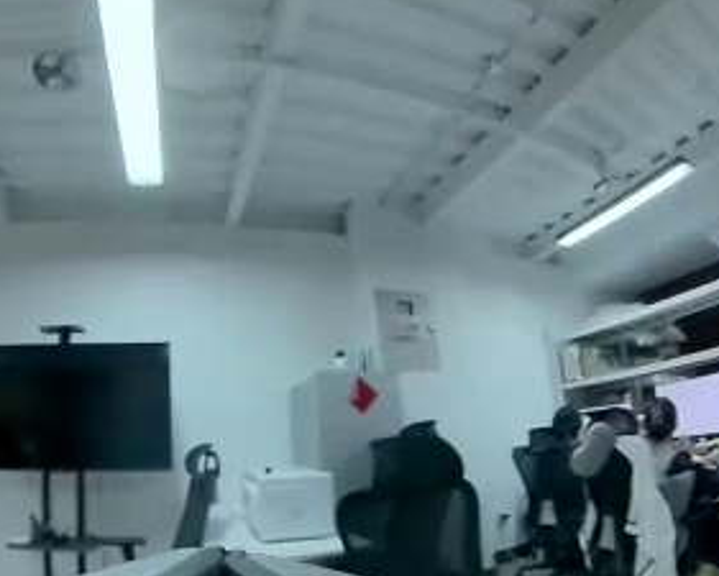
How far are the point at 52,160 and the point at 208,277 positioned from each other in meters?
1.621

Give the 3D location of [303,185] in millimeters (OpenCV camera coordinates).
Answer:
(-476, -935, 3558)

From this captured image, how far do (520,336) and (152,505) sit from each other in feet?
13.531

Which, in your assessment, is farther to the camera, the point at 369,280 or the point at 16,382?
the point at 369,280

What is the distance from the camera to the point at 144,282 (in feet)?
9.438

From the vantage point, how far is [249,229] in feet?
11.647

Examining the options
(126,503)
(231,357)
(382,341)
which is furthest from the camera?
(382,341)

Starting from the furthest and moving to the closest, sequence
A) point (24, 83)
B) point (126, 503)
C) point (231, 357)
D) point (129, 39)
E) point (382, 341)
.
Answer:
1. point (382, 341)
2. point (231, 357)
3. point (126, 503)
4. point (24, 83)
5. point (129, 39)

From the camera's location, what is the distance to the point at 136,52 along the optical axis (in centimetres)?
136.9

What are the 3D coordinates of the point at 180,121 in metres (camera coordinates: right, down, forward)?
(-1.173, -1.231, 2.505)

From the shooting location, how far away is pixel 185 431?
255.4cm

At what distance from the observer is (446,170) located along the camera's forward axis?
12.216 ft

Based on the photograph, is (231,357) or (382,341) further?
(382,341)

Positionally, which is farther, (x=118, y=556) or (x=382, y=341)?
(x=382, y=341)

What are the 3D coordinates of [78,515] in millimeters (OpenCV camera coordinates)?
(-1784, 1506, 1801)

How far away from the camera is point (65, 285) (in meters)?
2.543

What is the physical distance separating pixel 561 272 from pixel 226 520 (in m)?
5.186

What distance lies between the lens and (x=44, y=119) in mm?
2022

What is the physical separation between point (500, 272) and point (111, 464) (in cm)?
441.9

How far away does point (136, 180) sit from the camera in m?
2.117

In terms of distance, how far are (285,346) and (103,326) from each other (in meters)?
1.529

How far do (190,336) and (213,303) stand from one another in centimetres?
36.0

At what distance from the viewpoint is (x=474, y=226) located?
4.780 m
